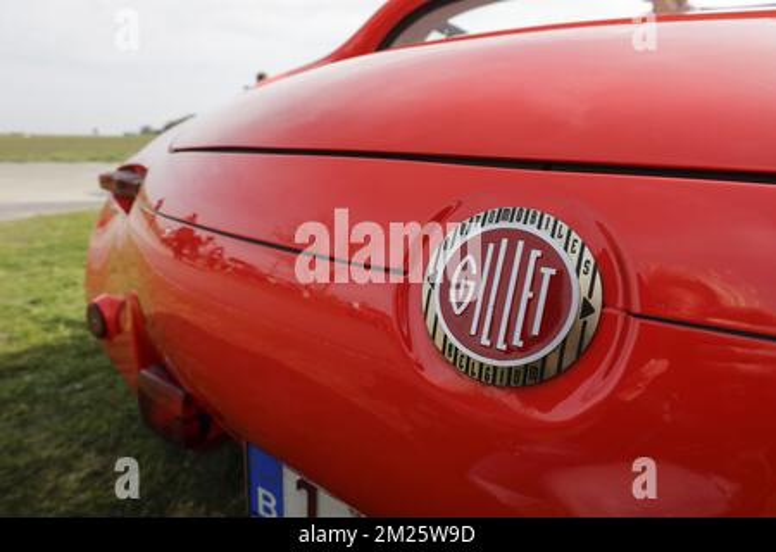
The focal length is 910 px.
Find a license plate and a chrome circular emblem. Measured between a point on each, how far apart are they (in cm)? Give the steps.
License plate: at (287, 490), depth ≈ 75.3 cm
Chrome circular emblem: at (513, 297), depth ≈ 56.8 cm
Offset in the image plane ≈ 23.0 cm
Depth offset = 75.3 - 56.8 = 18.5 cm
Total distance = sqrt(offset in the image plane^2 + depth offset^2) = sqrt(23.0^2 + 18.5^2) = 29.5 cm
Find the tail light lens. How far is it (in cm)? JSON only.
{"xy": [175, 411], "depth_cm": 82.2}
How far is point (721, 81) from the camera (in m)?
0.577
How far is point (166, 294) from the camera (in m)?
0.786
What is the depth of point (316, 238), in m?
0.663
